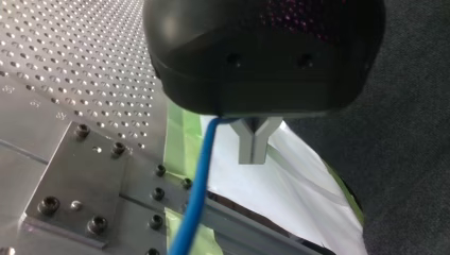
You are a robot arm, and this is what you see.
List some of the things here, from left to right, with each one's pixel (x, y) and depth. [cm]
1. black hex bolt: [49, 205], 18.6 cm
2. black hex bolt: [82, 131], 24.6 cm
3. metal mounting plate: [84, 175], 22.3 cm
4. metal mounting plate: [87, 60], 34.8 cm
5. black hex bolt: [98, 224], 20.1 cm
6. black hex bolt: [118, 149], 26.0 cm
7. black hex bolt: [156, 221], 24.1 cm
8. black hex bolt: [157, 193], 25.8 cm
9. black hex bolt: [160, 170], 28.3 cm
10. green tape strip: [184, 141], 36.0 cm
11. black hex bolt: [187, 184], 29.7 cm
12. white paper sheet: [300, 197], 51.2 cm
13. green tape strip: [349, 198], 66.9 cm

